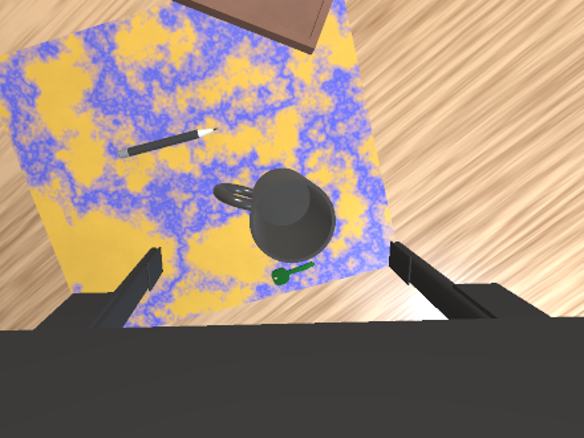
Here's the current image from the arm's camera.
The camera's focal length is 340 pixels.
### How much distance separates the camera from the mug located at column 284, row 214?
approximately 37.2 centimetres

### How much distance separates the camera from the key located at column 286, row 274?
approximately 38.9 centimetres

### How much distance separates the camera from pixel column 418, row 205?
approximately 39.0 centimetres

